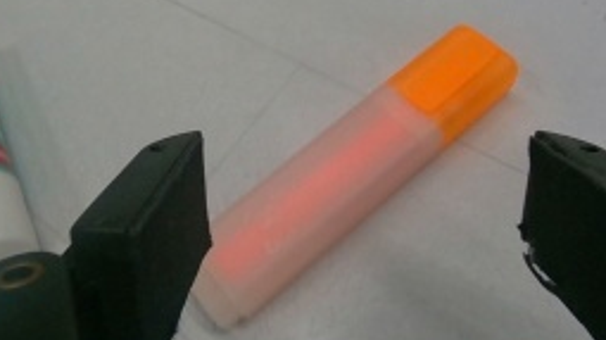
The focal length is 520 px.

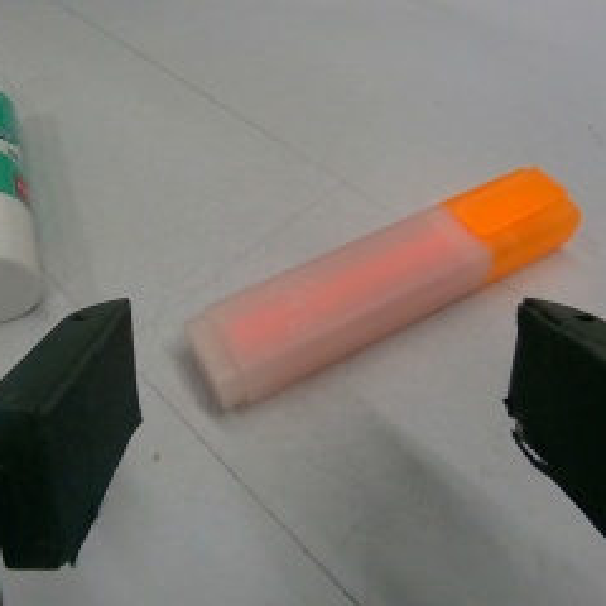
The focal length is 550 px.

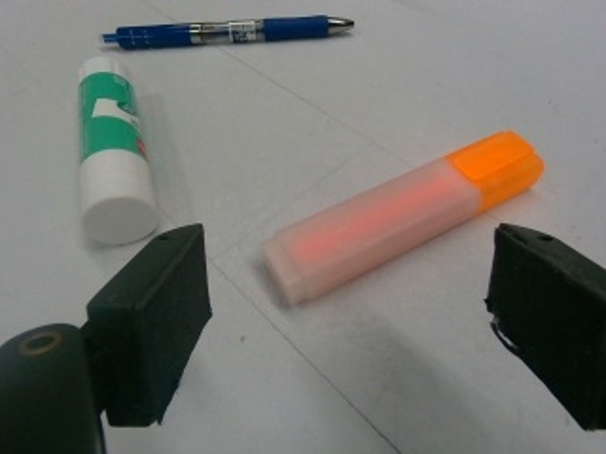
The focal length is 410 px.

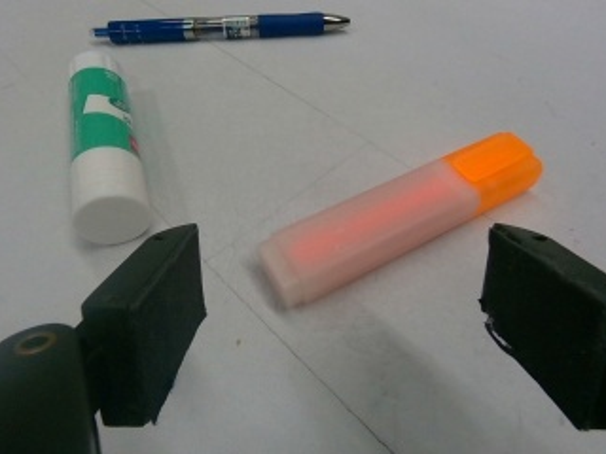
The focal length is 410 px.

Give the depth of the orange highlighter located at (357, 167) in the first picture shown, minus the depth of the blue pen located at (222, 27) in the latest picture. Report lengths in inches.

-3.6 inches.

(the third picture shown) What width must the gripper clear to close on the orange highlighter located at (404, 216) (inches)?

1.0 inches.

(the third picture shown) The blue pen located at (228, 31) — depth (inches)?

9.5 inches.

